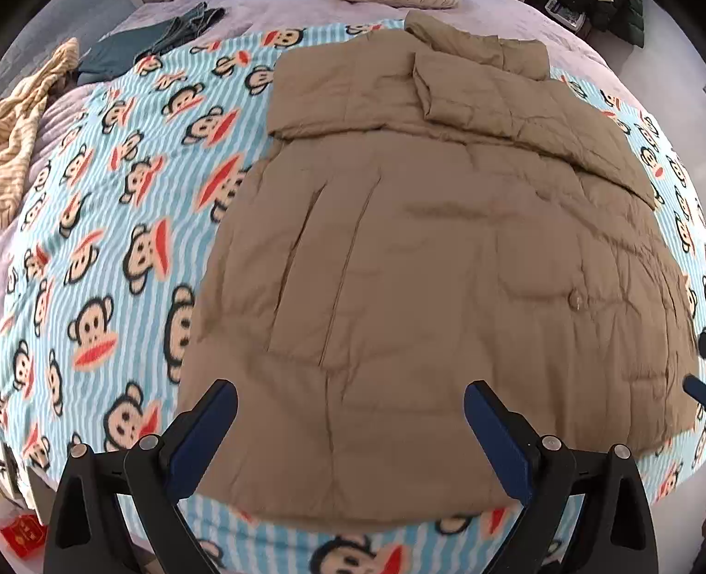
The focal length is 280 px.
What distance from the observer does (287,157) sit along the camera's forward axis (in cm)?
23.5

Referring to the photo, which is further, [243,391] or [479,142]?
[479,142]

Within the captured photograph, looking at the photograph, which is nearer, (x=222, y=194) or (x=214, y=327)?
(x=214, y=327)

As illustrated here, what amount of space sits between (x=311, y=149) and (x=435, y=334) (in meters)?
0.189

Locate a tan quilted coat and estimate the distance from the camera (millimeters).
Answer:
(439, 244), 184 millimeters

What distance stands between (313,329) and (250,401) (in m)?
0.061

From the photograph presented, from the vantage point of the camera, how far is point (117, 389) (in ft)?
0.595

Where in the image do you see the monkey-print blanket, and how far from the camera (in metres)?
(116, 208), 0.251 metres

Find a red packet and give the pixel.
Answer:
(24, 533)

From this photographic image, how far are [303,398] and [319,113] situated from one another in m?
0.248

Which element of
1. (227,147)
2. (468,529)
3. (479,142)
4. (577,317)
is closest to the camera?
(468,529)

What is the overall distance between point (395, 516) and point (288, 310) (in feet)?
0.491

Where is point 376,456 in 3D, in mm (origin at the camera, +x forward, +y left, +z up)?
(143, -14, -97)

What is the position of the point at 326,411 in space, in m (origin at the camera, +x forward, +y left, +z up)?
(0.155, 0.015, -0.072)

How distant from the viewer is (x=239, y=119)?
286 mm

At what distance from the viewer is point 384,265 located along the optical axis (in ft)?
0.594

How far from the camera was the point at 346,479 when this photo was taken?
0.458 ft

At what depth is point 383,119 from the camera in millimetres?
236

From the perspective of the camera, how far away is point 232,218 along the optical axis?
8.09 inches

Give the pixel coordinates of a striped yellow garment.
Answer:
[10,134]

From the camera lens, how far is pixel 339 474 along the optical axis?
140 millimetres
